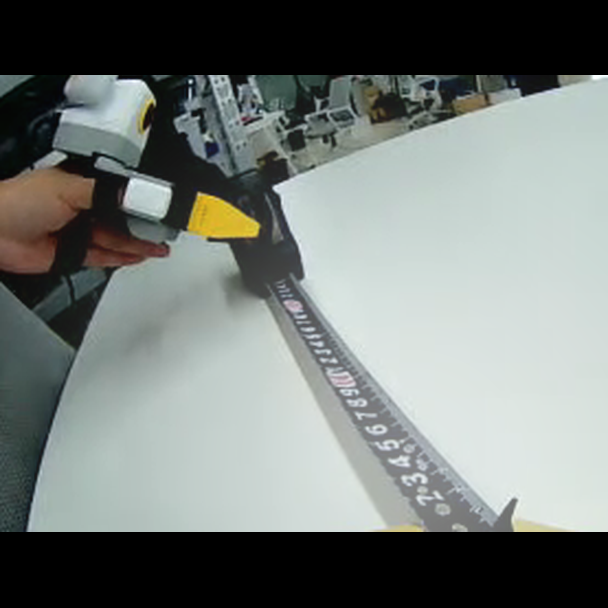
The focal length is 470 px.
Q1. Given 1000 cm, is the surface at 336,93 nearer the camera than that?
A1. yes

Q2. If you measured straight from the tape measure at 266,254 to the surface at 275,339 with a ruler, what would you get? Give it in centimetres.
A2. 7.2 cm

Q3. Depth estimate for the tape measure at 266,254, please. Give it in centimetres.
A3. 32.9 cm

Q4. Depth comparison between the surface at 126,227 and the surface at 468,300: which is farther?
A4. the surface at 126,227

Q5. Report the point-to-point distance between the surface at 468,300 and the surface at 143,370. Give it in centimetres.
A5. 23.1 cm

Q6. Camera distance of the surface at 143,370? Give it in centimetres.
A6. 32.7 cm

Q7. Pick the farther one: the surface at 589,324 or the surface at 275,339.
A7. the surface at 275,339

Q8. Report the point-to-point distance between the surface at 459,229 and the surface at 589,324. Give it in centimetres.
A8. 15.5 cm

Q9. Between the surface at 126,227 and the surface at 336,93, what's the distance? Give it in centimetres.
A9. 497.0 cm

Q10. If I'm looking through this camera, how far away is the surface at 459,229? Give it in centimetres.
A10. 31.8 cm

